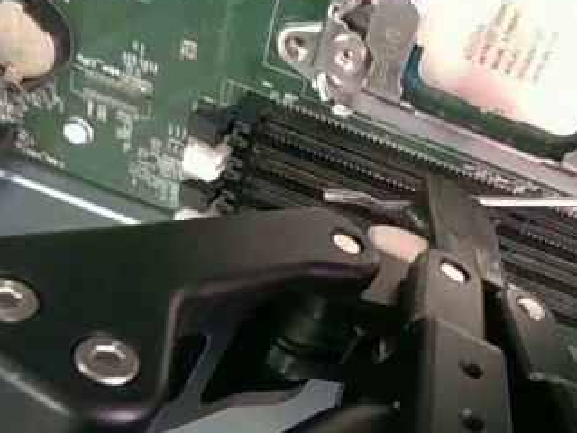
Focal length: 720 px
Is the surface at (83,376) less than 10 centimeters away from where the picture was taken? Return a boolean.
true
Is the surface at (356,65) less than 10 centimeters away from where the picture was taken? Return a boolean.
false
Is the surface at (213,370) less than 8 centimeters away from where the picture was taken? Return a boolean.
false
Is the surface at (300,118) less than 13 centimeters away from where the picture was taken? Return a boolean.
false
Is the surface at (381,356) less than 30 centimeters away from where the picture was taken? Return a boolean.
true
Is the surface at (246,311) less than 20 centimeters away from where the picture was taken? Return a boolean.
true
